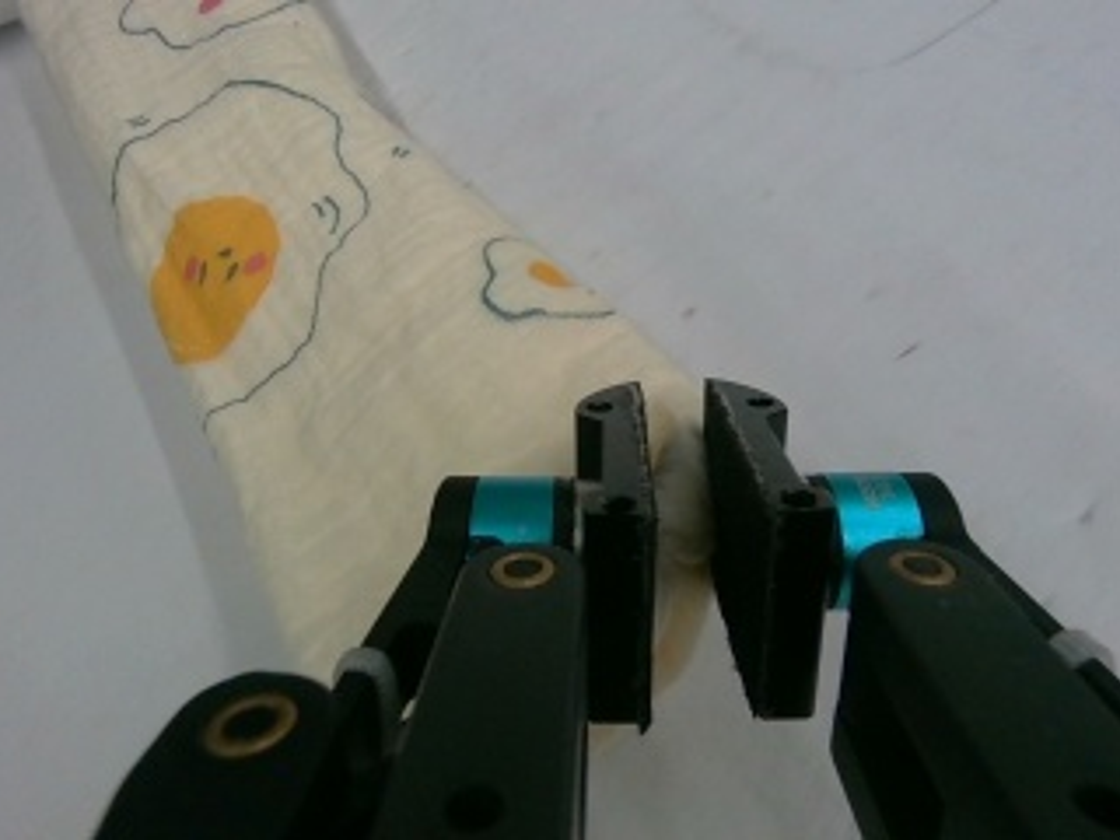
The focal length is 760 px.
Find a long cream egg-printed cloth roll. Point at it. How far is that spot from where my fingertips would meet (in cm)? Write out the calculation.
Where the fingertips would meet: at (653, 477), depth ≈ 11.2 cm
Long cream egg-printed cloth roll: at (390, 344), depth ≈ 15.6 cm
Forward = object depth − fingertip depth = 15.6 − 11.2 = 4.4 cm
Right of the fingertips ≈ -5.1 cm
Down from the fingertips ≈ -2.4 cm
Straight-line distance = √(forward² + right² + down²) = √(4.4² + (-5.1)² + (-2.4)²) = 7.2 cm
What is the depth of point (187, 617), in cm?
14.9
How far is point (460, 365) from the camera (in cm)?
14.5
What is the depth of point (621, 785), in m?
0.122
